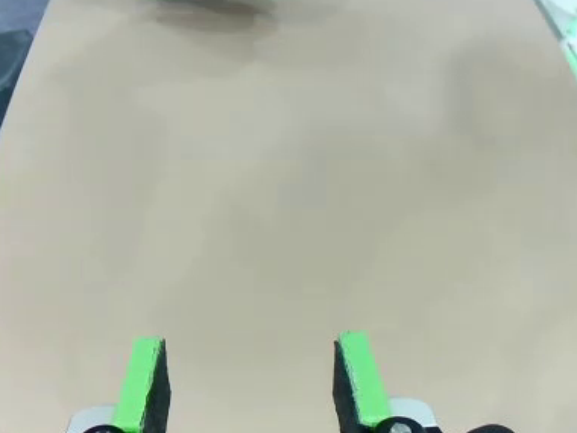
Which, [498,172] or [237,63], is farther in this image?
[237,63]

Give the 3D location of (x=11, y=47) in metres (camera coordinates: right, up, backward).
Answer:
(-0.737, 0.456, -1.301)

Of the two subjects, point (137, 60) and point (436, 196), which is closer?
point (436, 196)

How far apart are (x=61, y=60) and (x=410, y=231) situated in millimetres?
416

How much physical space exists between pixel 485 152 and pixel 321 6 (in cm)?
25.1

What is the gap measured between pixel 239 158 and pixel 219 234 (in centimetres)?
7.6

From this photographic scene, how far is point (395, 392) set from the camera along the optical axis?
35.5cm

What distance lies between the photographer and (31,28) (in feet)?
6.740

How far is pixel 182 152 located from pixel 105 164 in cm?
7.2

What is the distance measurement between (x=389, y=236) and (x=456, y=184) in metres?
0.078

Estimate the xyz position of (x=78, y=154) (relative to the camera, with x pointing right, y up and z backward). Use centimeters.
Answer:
(-19.4, 5.8, -48.2)

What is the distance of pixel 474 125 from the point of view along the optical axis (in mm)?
479

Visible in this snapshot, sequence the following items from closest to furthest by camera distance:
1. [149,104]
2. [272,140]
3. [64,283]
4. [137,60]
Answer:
[64,283] → [272,140] → [149,104] → [137,60]

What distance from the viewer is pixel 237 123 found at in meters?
0.490

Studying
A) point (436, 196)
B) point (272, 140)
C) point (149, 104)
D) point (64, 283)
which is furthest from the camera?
point (149, 104)

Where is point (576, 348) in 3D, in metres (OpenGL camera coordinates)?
(0.214, -0.097, -0.362)

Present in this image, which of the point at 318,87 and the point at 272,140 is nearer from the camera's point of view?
the point at 272,140

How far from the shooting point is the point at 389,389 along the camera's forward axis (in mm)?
351

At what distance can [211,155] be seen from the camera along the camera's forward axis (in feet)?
1.550

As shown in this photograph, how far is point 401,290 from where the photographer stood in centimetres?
39.7

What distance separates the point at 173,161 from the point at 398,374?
25.8cm

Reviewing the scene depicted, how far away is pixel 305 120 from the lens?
48.9 centimetres

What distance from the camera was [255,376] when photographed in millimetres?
367
